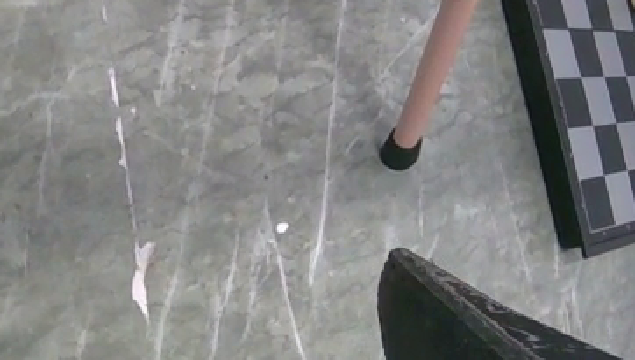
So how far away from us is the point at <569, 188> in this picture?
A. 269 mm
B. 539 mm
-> B. 539 mm
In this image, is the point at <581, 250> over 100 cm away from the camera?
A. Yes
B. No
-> B. No
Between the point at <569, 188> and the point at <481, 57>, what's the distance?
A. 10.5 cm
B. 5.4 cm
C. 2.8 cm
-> A. 10.5 cm
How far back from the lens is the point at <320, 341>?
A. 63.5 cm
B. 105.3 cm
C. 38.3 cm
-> C. 38.3 cm
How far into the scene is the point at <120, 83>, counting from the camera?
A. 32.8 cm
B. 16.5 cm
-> A. 32.8 cm
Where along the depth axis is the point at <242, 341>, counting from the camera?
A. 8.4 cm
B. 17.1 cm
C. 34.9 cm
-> C. 34.9 cm
